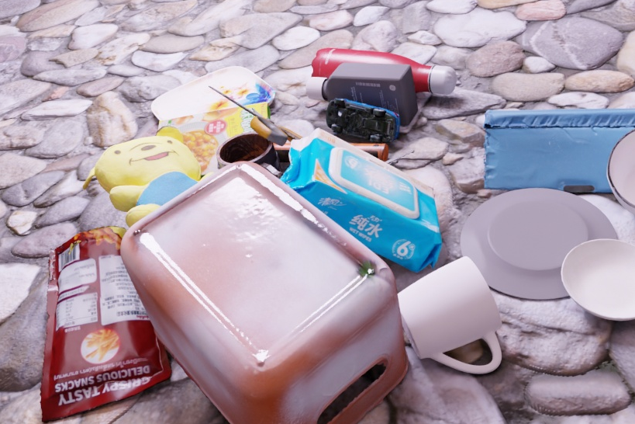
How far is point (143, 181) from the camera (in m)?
0.84
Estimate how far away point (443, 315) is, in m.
0.68
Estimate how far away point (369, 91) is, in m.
1.08
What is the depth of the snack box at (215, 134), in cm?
102.8
